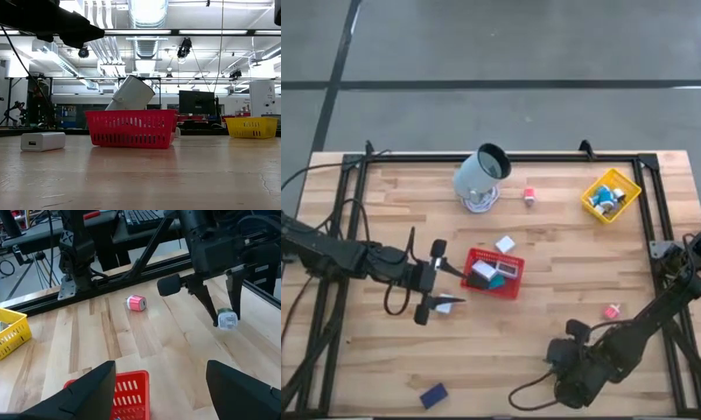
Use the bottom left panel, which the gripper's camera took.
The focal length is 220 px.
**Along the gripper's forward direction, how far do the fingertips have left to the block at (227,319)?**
22.5 cm

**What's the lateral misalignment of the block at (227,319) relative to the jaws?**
right: 12.0 cm

